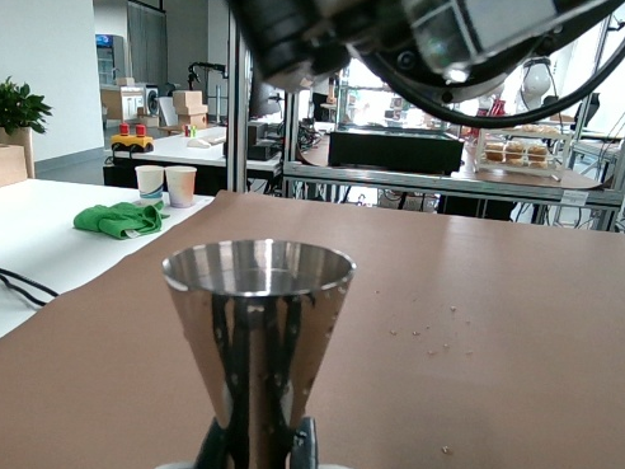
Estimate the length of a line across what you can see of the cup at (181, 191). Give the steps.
Actual size ≈ 9.0 cm
Opposite edges: (181, 167), (181, 206)
Apparent size = 206 - 167 = 39 px
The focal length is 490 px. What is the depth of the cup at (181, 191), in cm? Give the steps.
Depth = focal length × actual size / apparent size = 490 × 9.0 / 39 = 113.1 cm
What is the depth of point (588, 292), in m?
0.778
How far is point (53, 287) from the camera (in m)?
0.695
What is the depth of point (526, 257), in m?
0.930
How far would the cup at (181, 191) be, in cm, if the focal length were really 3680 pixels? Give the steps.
Depth = focal length × actual size / apparent size = 3680 × 9.0 / 39 = 849.2 cm
